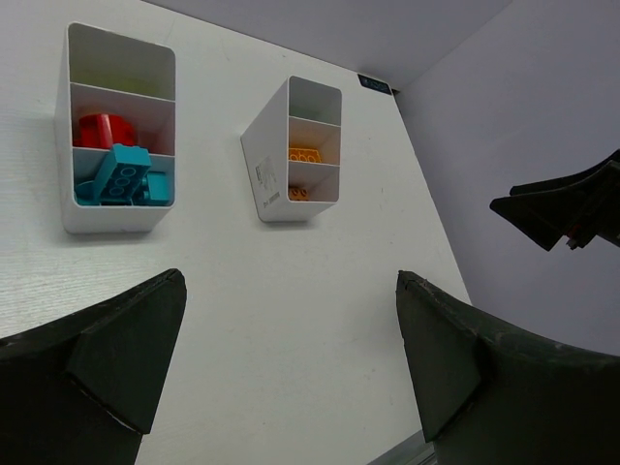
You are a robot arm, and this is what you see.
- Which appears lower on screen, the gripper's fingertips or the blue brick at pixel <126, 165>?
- The gripper's fingertips.
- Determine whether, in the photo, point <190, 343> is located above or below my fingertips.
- Below.
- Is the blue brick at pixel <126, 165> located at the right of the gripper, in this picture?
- No.
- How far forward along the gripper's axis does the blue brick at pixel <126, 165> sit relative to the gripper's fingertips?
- Around 18.0cm.
